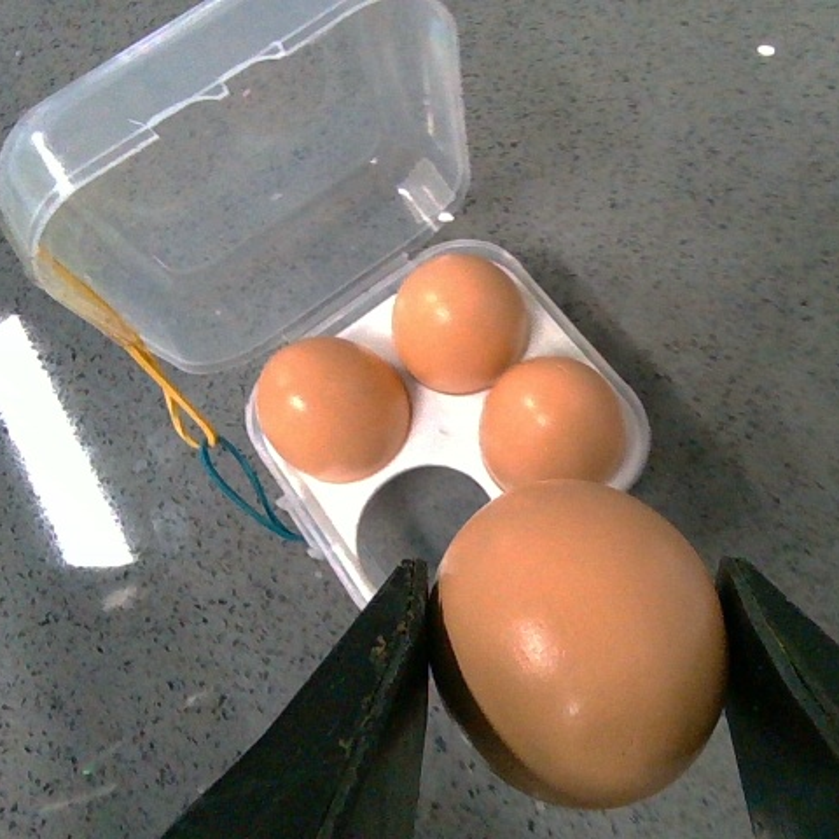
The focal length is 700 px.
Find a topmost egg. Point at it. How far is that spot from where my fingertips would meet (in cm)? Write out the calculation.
Where the fingertips would meet: at (555, 584), depth ≈ 10.0 cm
Topmost egg: at (458, 318), depth ≈ 19.8 cm
Forward = object depth − fingertip depth = 19.8 − 10.0 = 9.8 cm
Right of the fingertips ≈ -2.0 cm
Down from the fingertips ≈ -5.3 cm
Total distance = √(forward² + right² + down²) = √(9.8² + (-2.0)² + (-5.3)²) = 11.3 cm
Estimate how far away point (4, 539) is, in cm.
25.3
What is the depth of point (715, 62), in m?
0.280
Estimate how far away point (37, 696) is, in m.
0.233
